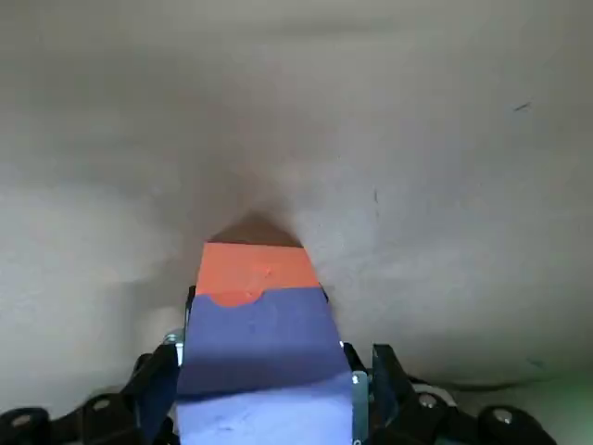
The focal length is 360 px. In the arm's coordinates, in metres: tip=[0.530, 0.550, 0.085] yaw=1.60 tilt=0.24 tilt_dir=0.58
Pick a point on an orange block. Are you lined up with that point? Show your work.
Orange block: at (259, 270)
Going straight down, the gripper lands at: (278, 349)
Gap right in the picture ≈ -0.007 m
Gap up in the picture ≈ 0.016 m
Picture right, in the arm's axes = (cos(yaw), sin(yaw)) = (cos(1.60), sin(1.60)) = (-0.029, 1.000)
Picture up, in the arm's axes = (-sin(yaw), cos(yaw)) = (-1.000, -0.029)
Move = gap right · picture right + gap up · picture up = -0.007 · (-0.029, 1.000) + 0.016 · (-1.000, -0.029) = (-0.016, -0.007) m
Goal = tip + move = (0.530, 0.550) + (-0.016, -0.007) = (0.514, 0.543) m
Length of the move = √((-0.016)² + (-0.007)²) = 0.017 m
Lined up (within 0.02 m)? 0.017 < 0.02, so yes
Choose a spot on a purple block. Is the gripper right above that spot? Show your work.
Purple block: at (263, 349)
Going straight down, the gripper lands at: (278, 349)
Gap right in the picture ≈ -0.007 m
Gap up in the picture ≈ 0.014 m
Picture right, in the arm's axes = (cos(yaw), sin(yaw)) = (cos(1.60), sin(1.60)) = (-0.029, 1.000)
Picture up, in the arm's axes = (-sin(yaw), cos(yaw)) = (-1.000, -0.029)
Move = gap right · picture right + gap up · picture up = -0.007 · (-0.029, 1.000) + 0.014 · (-1.000, -0.029) = (-0.014, -0.007) m
Goal = tip + move = (0.530, 0.550) + (-0.014, -0.007) = (0.516, 0.543) m
Length of the move = √((-0.014)² + (-0.007)²) = 0.016 m
Lined up (within 0.02 m)? 0.016 < 0.02, so yes
